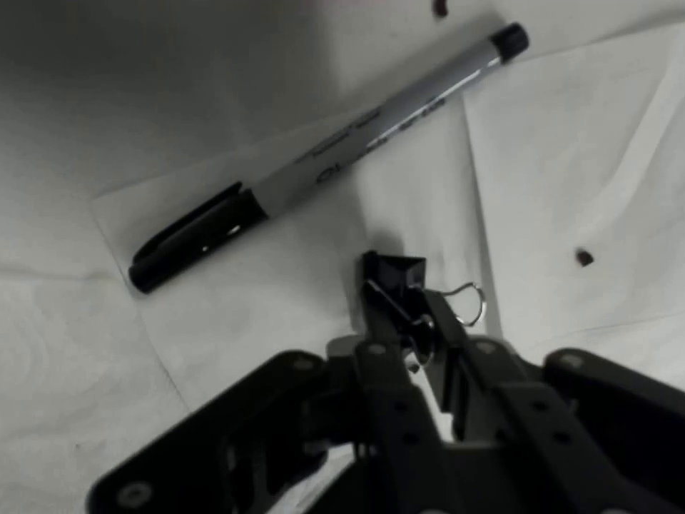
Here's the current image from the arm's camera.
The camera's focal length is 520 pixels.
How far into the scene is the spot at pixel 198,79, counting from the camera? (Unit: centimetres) 15.5 cm
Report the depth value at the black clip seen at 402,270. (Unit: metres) 0.166 m
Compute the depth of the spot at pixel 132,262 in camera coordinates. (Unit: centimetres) 17.2 cm
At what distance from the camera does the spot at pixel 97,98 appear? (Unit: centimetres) 15.3 cm
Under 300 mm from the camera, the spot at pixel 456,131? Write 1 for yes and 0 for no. 1
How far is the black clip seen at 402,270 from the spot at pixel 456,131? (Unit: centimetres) 4.7 cm
